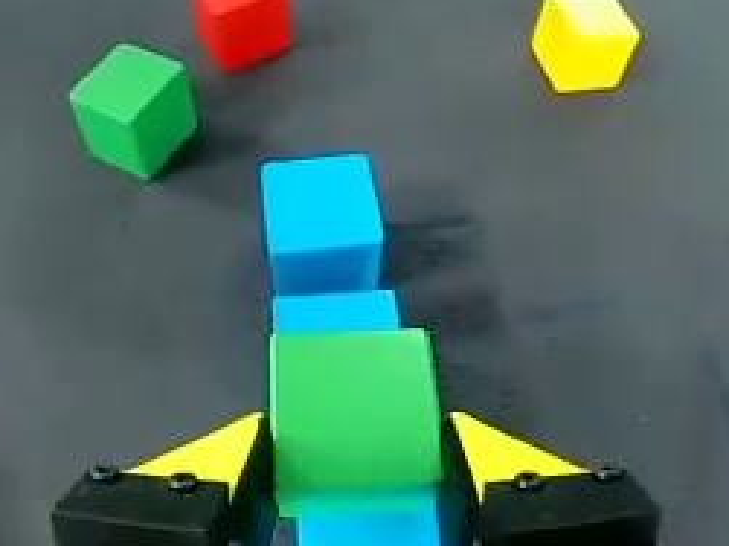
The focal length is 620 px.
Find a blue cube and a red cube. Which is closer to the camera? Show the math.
Blue cube: at (323, 233), depth ~ 15.9 cm
Red cube: at (239, 1), depth ~ 21.4 cm
Comparison: 15.9 < 21.4
Closer to the camera: blue cube
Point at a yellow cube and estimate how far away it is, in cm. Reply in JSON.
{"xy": [582, 45], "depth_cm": 22.1}
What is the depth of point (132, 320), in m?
0.171
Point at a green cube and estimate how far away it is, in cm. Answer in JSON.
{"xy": [132, 106], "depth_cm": 18.2}
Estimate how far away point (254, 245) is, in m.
0.190
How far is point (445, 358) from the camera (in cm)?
17.2
